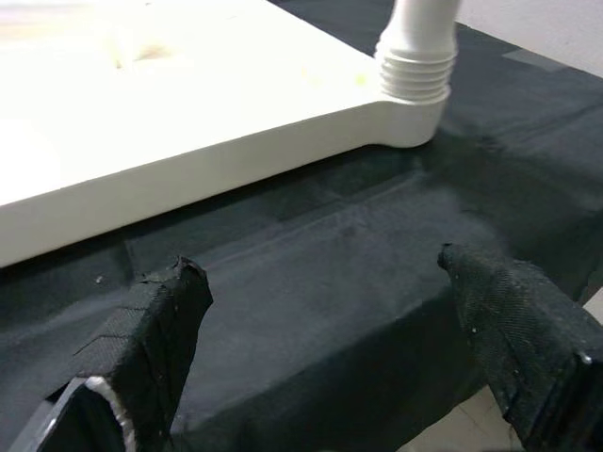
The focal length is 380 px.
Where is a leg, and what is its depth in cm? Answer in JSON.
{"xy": [415, 67], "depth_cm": 23.2}
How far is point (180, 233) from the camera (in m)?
0.211
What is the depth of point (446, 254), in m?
0.106
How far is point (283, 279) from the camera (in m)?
0.193
